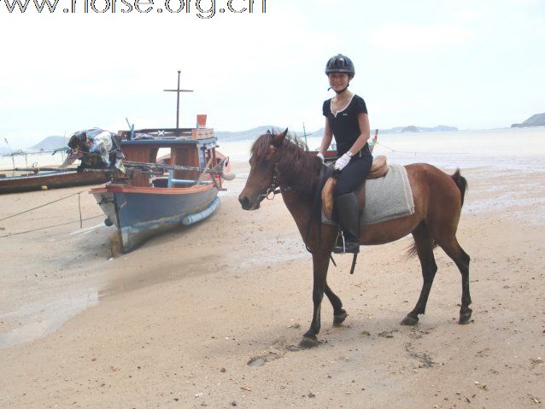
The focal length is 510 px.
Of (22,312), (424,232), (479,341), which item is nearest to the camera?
(479,341)

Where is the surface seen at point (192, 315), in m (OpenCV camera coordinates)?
(-0.96, 1.33, 6.14)

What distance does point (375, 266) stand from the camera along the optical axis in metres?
7.45

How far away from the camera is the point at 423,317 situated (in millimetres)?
5458

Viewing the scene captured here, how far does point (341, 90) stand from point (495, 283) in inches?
124

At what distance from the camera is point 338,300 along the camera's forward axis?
541cm

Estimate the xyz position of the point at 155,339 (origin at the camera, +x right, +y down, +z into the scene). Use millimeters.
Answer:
(-1244, 1430, 5428)

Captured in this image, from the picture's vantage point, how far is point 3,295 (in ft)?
26.2

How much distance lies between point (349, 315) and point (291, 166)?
1.93 m

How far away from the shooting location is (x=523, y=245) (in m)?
7.72

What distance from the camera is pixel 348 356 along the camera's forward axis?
4.62 metres

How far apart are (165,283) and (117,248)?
10.9 feet

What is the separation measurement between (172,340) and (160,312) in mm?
1094

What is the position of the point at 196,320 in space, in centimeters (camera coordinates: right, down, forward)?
(-89, 135, 594)

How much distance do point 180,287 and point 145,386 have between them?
3.27 m

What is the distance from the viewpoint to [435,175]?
17.9ft

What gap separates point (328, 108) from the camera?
523cm

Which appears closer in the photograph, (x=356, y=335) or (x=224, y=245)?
(x=356, y=335)

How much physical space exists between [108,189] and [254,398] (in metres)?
7.68

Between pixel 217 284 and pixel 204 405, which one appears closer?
pixel 204 405

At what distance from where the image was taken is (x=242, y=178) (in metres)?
24.5

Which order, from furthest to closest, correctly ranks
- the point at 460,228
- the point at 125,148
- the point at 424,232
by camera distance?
the point at 125,148, the point at 460,228, the point at 424,232

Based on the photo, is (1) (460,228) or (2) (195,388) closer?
(2) (195,388)
